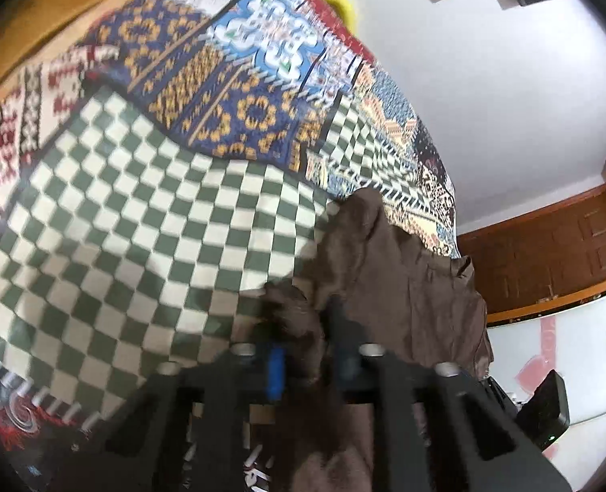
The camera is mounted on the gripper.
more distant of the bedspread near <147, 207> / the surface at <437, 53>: the surface at <437, 53>
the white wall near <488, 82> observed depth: 31.6 inches
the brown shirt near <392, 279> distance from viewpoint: 6.3 inches
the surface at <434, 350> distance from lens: 7.1 inches
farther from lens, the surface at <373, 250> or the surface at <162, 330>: the surface at <373, 250>
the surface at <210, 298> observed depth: 5.1 inches
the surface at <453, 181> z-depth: 62.1 inches
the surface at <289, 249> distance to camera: 6.2 inches
